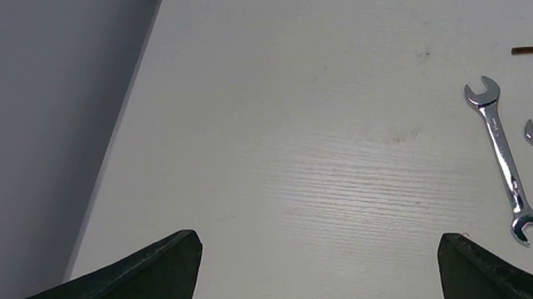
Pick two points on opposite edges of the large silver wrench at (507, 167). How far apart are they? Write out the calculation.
Physical span ≈ 12.1 cm
Endpoints: (482, 92), (527, 225)
Span in the image = √((527 − 482)² + (225 − 92)²) = 140 px
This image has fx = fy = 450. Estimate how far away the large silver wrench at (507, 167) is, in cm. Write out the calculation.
Depth = focal length × physical span ÷ span in the image = 450 × 12.1 ÷ 140 = 38.9 cm
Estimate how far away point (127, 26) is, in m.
0.474
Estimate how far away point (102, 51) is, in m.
0.444
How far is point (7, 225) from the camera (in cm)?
36.3
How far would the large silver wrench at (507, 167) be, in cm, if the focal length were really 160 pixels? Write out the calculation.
Depth = focal length × physical span ÷ span in the image = 160 × 12.1 ÷ 140 = 13.8 cm
